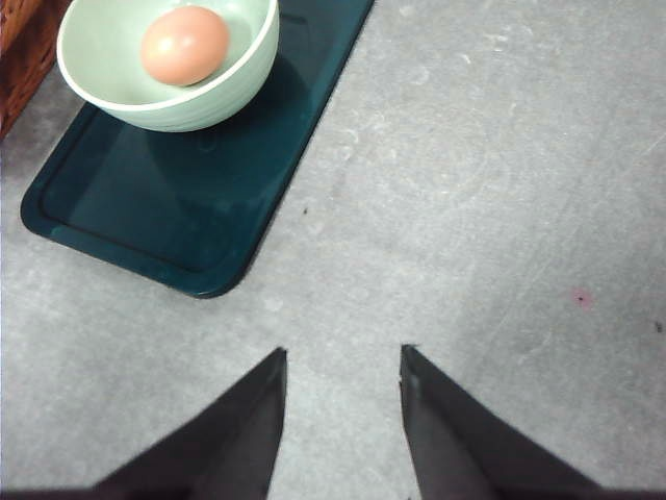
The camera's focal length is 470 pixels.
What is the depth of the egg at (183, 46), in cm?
29.9
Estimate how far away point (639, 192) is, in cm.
25.9
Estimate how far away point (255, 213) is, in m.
0.283
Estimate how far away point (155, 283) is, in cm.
28.2
